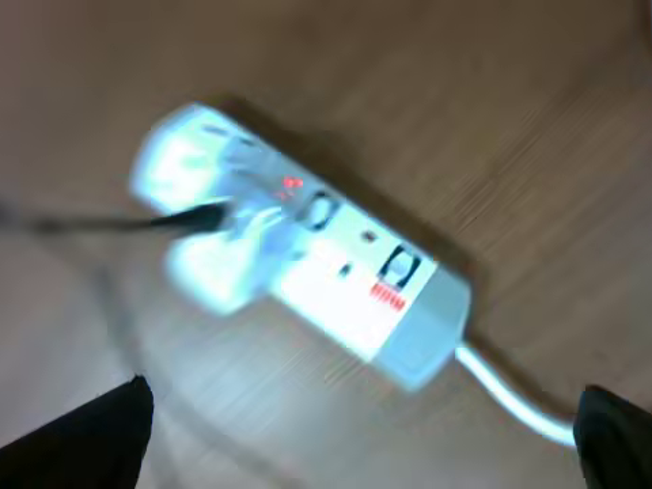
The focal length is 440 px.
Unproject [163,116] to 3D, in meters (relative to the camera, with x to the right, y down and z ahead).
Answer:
(-0.108, -0.086, 0.305)

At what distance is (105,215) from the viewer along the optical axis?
32.7cm

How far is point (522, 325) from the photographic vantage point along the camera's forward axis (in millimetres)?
244

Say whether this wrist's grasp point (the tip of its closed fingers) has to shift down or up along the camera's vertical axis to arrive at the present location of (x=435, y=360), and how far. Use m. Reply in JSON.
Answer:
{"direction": "down", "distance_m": 0.029}

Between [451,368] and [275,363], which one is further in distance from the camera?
[275,363]

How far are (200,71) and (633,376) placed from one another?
319mm

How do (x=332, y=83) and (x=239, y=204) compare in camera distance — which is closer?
(x=239, y=204)

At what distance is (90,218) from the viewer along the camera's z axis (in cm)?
33.2

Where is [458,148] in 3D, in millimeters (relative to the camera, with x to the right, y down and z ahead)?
(76, -55, 246)

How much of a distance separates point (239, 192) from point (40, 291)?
0.22 metres

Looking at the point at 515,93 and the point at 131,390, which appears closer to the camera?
the point at 131,390

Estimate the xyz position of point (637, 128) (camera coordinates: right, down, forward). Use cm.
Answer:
(16.4, -6.1, 21.6)

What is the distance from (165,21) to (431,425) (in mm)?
312

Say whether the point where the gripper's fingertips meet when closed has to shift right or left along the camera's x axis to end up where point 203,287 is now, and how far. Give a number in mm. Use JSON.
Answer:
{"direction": "left", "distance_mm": 75}

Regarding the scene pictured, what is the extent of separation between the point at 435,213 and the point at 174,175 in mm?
157

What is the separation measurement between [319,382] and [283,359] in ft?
0.09

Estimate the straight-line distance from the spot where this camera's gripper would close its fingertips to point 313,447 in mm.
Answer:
223

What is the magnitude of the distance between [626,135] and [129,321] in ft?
1.11

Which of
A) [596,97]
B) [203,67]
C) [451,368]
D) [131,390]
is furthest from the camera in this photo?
[203,67]

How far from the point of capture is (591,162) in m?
0.23

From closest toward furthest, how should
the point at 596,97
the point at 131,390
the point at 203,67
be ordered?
the point at 131,390, the point at 596,97, the point at 203,67

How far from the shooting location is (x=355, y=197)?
26.8cm

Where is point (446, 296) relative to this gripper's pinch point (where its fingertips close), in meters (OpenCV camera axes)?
(0.058, -0.006, 0.141)

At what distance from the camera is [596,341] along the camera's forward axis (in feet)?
0.76

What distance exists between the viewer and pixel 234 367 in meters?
0.31

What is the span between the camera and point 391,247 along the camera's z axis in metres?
0.24

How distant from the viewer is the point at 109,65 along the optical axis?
314mm
